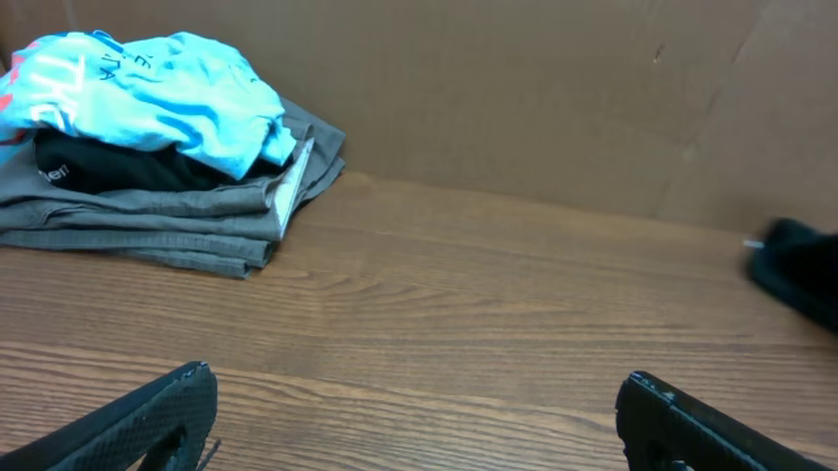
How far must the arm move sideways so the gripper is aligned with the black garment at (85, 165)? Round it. Left: 11 inches
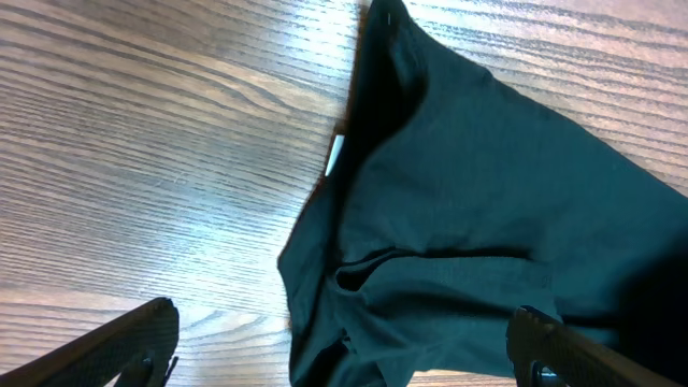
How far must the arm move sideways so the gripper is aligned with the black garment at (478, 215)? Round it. Right: 4 inches
